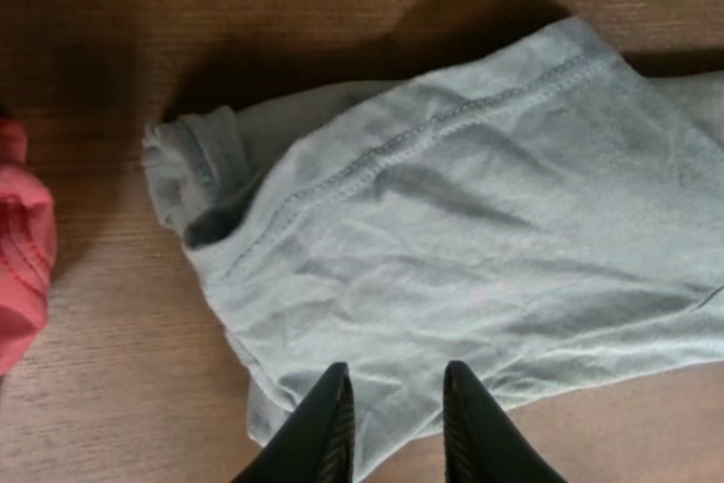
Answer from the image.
Is the fingertip distance to the grey garment at (512, 225) shorter than 6 centimetres? Answer yes or no. Answer: No.
